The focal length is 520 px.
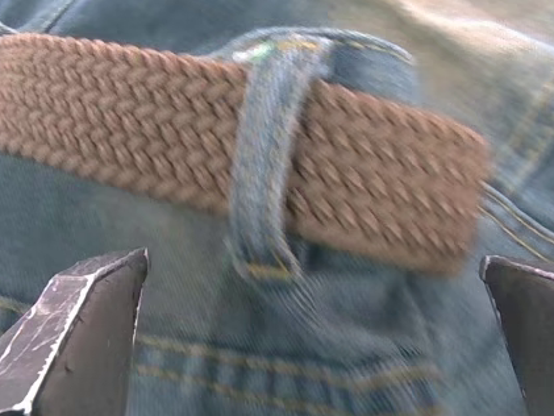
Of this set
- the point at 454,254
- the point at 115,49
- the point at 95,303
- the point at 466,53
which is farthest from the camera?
the point at 466,53

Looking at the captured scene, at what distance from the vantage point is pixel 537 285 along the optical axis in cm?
8.6

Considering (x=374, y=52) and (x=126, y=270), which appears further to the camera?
(x=374, y=52)

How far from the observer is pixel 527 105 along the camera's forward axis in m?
0.15

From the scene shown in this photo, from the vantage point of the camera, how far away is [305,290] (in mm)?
103

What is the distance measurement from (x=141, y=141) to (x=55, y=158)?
0.02 meters

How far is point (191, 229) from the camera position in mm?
130

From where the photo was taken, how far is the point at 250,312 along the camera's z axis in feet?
0.38

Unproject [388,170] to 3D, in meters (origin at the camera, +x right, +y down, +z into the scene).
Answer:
(0.023, -0.008, 0.108)

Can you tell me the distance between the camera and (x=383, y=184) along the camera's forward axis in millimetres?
106

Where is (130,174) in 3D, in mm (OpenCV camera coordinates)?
(-34, -8, 123)

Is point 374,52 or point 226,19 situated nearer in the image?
point 374,52

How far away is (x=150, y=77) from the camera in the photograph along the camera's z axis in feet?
0.41

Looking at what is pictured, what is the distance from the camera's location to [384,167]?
108mm

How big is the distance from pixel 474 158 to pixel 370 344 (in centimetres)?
4.6

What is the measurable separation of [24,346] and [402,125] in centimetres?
8.2

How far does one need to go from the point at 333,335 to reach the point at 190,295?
0.04 meters

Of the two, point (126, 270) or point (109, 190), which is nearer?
point (126, 270)

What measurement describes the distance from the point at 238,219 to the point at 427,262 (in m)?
0.04

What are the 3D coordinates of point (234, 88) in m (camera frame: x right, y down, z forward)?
(-0.010, -0.027, 0.117)

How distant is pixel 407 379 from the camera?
0.10 meters

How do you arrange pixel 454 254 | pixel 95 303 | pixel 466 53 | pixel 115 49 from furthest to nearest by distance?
pixel 466 53 → pixel 115 49 → pixel 454 254 → pixel 95 303

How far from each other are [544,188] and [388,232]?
61mm
